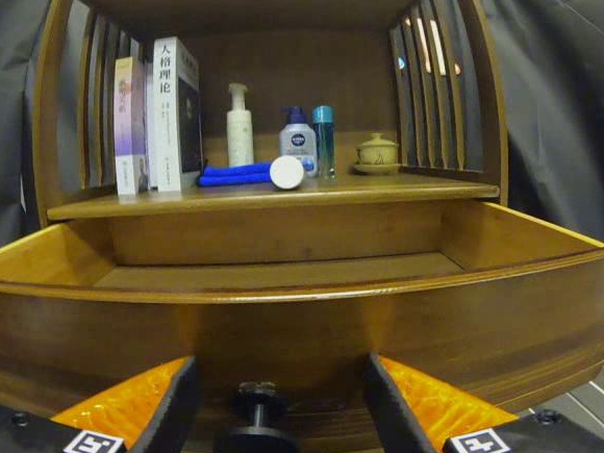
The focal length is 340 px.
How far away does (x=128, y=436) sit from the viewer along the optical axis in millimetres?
73

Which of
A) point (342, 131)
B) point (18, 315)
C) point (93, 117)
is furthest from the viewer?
point (342, 131)

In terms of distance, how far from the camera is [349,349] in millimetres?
140

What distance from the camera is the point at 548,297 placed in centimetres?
14.4

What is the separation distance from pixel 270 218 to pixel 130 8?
48.0 cm

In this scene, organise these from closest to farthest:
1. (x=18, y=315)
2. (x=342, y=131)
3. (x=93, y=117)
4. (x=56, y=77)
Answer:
(x=18, y=315) < (x=56, y=77) < (x=93, y=117) < (x=342, y=131)

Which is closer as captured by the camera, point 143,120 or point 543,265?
point 543,265

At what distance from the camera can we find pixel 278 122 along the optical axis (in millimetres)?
611

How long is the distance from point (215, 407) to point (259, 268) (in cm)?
30.7

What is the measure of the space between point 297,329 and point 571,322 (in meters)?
0.17

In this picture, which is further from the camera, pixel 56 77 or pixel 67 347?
pixel 56 77

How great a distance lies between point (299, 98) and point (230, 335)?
574 millimetres

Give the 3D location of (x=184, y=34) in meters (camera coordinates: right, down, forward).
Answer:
(-0.230, -0.443, 0.554)

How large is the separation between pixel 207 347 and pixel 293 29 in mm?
674

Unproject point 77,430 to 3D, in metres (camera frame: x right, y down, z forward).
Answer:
(-0.063, 0.067, 0.063)

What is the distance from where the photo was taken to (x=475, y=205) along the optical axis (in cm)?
36.6

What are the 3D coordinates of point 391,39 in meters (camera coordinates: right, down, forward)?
(0.183, -0.432, 0.574)

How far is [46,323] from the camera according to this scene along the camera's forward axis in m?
0.13

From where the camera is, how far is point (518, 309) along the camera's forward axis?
143 mm

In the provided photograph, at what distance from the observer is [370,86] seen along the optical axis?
1.974 feet

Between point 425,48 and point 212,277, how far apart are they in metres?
0.55

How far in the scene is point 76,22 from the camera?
2.425 feet

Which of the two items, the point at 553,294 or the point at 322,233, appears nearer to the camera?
the point at 553,294
